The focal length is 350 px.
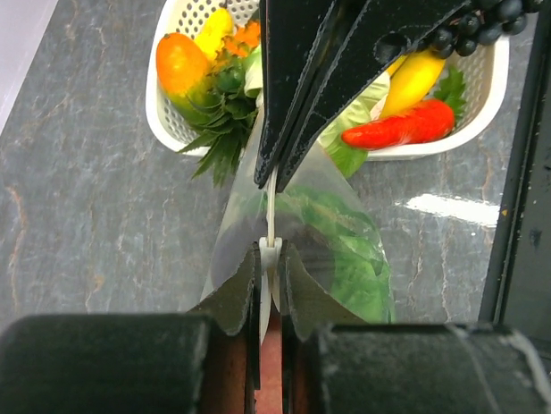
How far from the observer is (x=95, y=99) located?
517mm

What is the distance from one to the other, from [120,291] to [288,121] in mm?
402

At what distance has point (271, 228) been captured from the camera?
0.142 meters

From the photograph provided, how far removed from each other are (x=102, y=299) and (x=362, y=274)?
1.251 feet

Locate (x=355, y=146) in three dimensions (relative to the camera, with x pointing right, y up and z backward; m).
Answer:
(0.061, 0.046, -0.267)

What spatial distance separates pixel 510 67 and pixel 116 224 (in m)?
0.511

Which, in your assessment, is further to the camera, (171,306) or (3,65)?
(3,65)

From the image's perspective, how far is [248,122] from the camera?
316 millimetres

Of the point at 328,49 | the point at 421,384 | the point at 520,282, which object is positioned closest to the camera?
the point at 421,384

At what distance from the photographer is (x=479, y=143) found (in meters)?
0.377

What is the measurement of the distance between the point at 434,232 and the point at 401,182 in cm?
6.4

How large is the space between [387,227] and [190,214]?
0.236 metres

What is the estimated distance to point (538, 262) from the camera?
0.340 meters

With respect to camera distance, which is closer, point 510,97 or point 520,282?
point 520,282

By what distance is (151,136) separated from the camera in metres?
0.479

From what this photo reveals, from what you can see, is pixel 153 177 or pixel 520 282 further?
pixel 153 177

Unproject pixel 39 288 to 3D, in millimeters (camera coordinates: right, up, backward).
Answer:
(-319, -110, -469)

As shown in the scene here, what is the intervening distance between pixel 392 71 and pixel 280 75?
0.867 feet

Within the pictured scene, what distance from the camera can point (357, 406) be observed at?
0.095 feet

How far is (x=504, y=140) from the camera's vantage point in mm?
372

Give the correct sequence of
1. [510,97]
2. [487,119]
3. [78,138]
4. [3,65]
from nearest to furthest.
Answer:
[487,119] < [510,97] < [78,138] < [3,65]

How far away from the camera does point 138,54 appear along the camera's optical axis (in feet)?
1.693

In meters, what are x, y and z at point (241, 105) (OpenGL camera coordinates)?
(-0.031, 0.094, -0.323)
